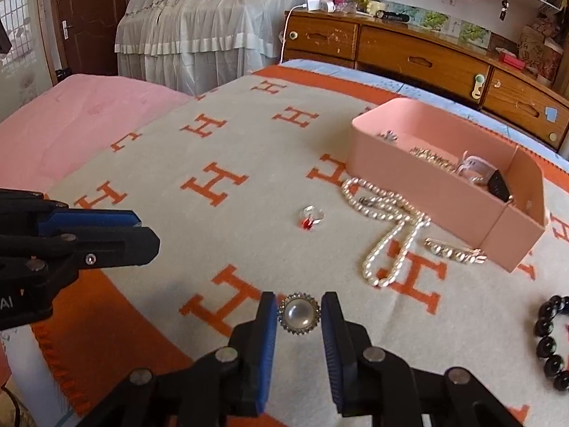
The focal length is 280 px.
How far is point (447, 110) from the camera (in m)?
0.389
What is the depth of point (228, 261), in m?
0.179
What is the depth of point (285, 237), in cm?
19.4
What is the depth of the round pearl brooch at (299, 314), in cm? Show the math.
Real size ~ 1.9 cm
Endpoints: (299, 292), (299, 335)
Size in pixels = 335 - 292 = 43 px
Distance = focal length * real size / size in pixels = 280 * 1.9 / 43 = 12.4 cm
